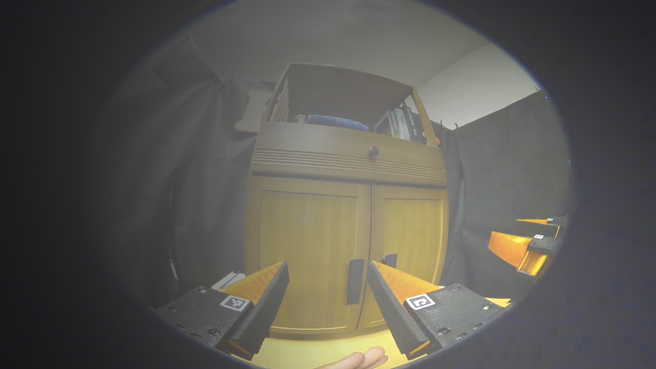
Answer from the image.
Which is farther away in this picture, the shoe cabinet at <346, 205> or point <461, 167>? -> I think point <461, 167>.
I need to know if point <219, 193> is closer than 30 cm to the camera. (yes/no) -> No
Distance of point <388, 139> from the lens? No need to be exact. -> It's 41 cm away.
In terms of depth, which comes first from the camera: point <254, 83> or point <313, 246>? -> Point <313, 246> sits closer.
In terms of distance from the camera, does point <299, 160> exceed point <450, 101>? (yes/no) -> No
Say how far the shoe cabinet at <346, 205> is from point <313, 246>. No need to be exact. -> Roughly 12 cm.
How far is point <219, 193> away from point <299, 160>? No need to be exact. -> Approximately 51 cm.
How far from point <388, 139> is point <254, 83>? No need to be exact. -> Just about 89 cm.
